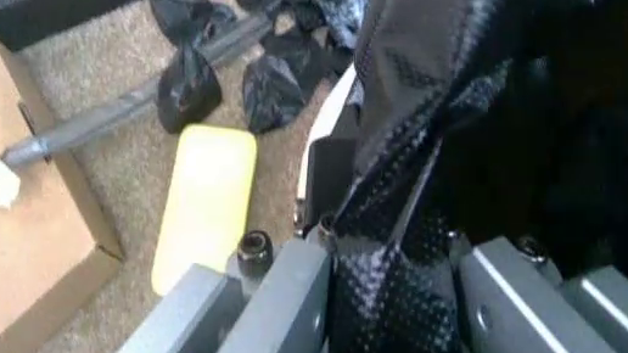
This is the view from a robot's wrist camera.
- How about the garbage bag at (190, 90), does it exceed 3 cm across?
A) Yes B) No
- A
